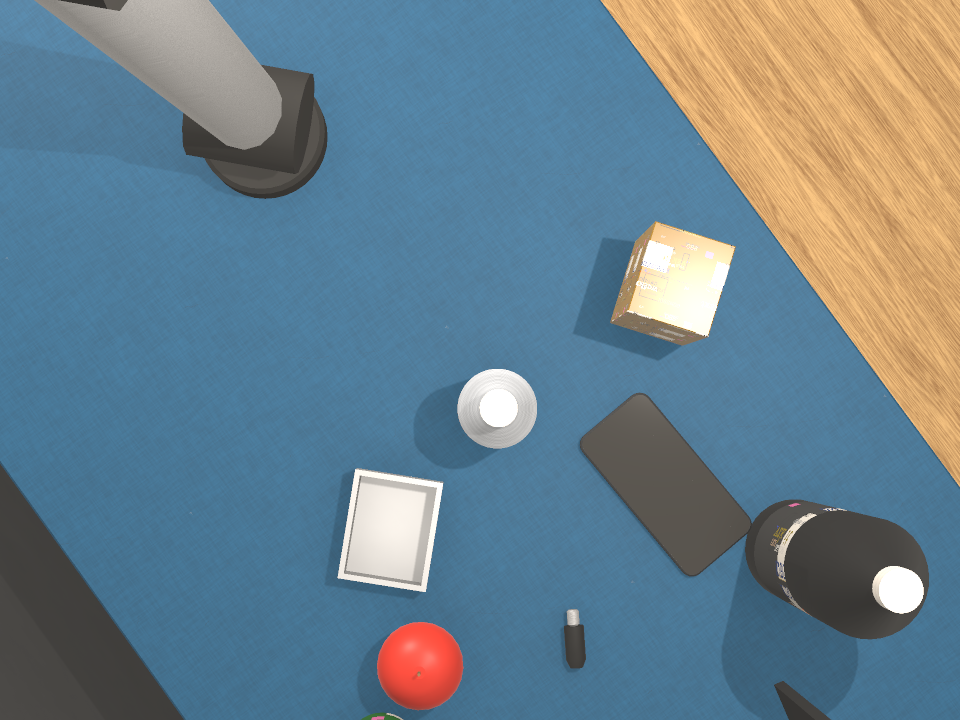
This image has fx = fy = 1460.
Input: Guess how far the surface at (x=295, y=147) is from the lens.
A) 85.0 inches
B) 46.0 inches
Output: B
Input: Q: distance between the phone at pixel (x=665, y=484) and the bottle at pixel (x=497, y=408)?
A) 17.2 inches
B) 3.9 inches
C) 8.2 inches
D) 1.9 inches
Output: C
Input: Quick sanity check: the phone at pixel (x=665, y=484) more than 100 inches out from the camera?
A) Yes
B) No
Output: B
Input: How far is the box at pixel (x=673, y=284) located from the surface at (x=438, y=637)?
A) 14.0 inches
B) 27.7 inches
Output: A
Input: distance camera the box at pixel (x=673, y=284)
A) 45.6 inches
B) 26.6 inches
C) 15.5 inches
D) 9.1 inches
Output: A
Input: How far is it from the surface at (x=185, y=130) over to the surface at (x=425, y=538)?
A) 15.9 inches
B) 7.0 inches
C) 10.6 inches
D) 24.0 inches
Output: A
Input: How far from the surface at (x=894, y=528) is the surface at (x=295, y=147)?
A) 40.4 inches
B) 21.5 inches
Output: B
